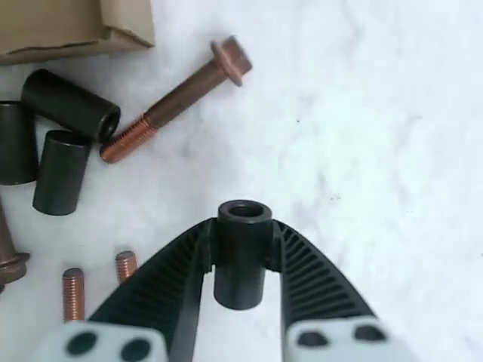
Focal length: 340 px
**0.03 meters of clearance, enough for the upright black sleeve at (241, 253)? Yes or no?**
Yes

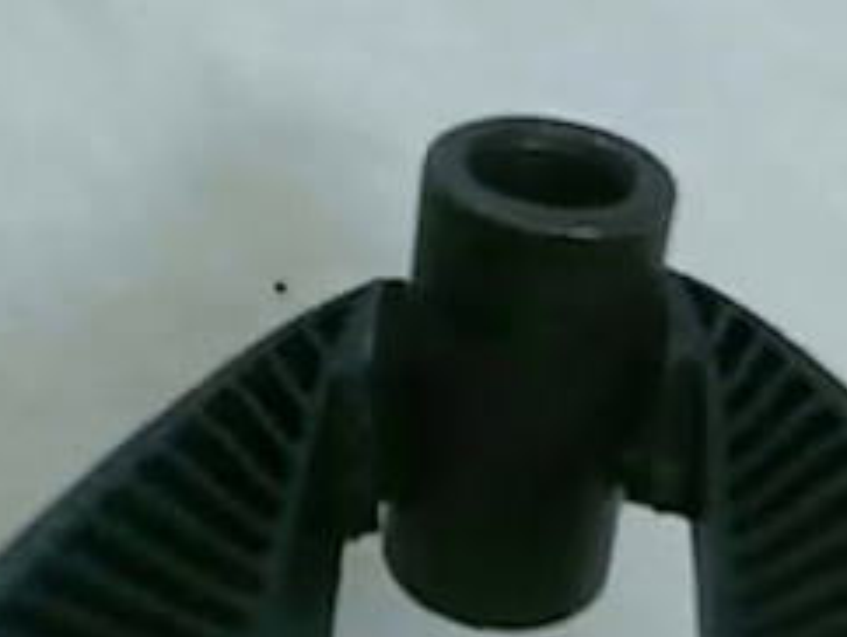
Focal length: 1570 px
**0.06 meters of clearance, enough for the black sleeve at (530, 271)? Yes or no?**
Yes

